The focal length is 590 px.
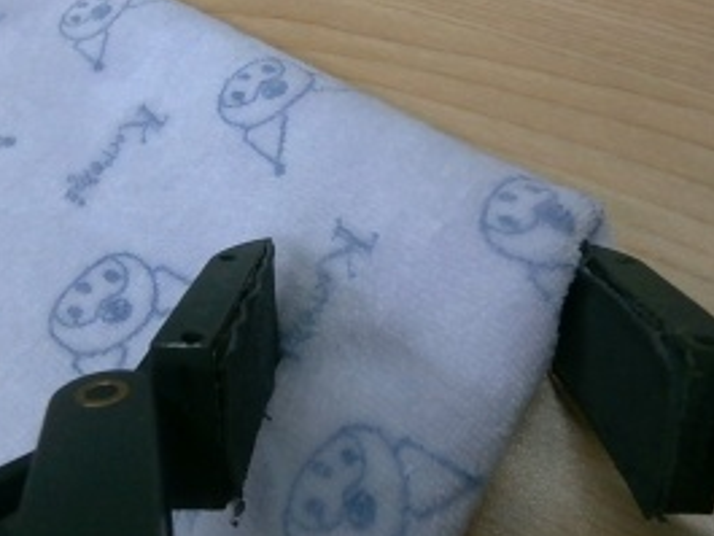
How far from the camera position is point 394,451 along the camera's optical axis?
78 mm

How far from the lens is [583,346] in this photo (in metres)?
0.083

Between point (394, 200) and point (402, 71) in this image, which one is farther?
point (402, 71)

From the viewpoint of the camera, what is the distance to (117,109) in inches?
4.93

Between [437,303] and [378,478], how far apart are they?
2.5 centimetres

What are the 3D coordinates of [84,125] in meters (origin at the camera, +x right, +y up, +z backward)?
(-0.058, 0.031, -0.125)

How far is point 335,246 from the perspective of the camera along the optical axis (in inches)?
3.48

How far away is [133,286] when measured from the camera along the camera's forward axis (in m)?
0.104

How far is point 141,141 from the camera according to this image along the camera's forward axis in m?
0.119

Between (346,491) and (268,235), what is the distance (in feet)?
0.135

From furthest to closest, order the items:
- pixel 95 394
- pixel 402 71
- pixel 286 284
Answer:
pixel 402 71 > pixel 286 284 > pixel 95 394

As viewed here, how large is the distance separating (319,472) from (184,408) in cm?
2.3

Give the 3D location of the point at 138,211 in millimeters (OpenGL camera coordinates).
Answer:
(-41, 11, -111)

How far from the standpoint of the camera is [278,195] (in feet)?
0.344

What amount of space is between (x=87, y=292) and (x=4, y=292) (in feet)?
0.059

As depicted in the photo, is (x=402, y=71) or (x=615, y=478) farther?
(x=402, y=71)

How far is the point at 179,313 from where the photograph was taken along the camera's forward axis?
7.0cm

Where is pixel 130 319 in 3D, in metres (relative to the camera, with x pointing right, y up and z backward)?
(-0.039, -0.009, -0.101)

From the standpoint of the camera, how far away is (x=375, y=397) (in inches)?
3.15

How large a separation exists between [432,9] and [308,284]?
10.1cm

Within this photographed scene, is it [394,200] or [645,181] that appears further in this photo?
[645,181]

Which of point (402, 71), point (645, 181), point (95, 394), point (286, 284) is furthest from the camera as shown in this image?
point (402, 71)
